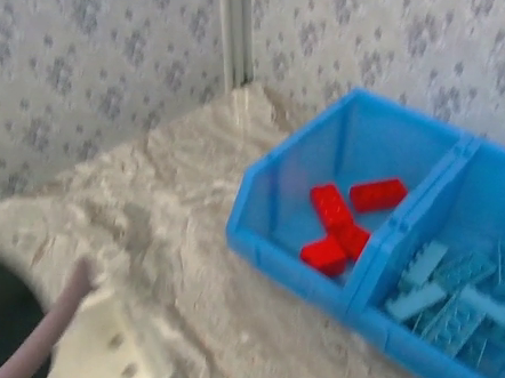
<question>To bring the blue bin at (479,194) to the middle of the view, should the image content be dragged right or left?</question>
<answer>Left.</answer>
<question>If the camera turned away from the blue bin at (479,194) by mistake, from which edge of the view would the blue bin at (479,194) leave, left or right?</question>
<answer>Right.</answer>
